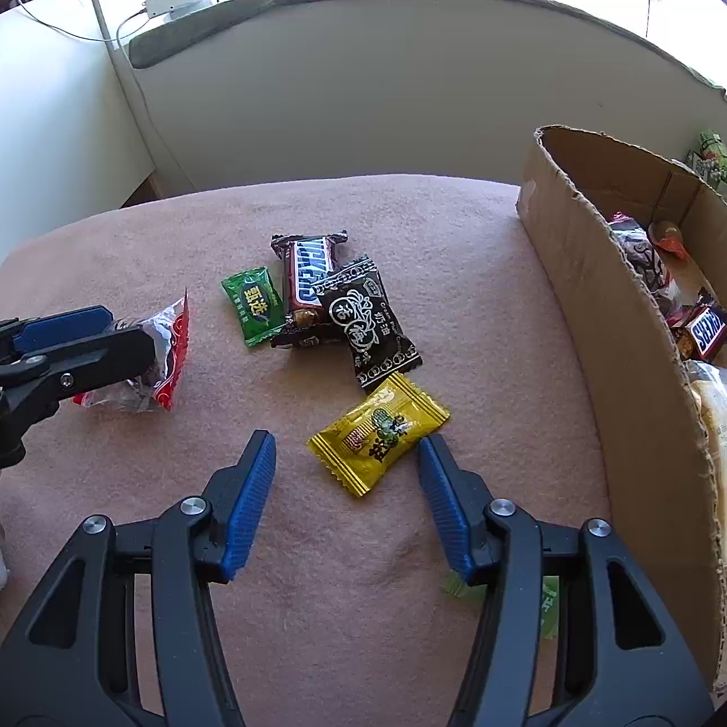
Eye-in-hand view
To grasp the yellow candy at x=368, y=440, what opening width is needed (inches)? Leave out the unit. 0.9
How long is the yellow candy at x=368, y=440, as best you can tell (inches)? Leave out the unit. 1.8
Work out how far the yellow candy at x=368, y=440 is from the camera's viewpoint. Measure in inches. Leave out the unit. 4.6
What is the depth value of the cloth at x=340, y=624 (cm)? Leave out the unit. 9.0
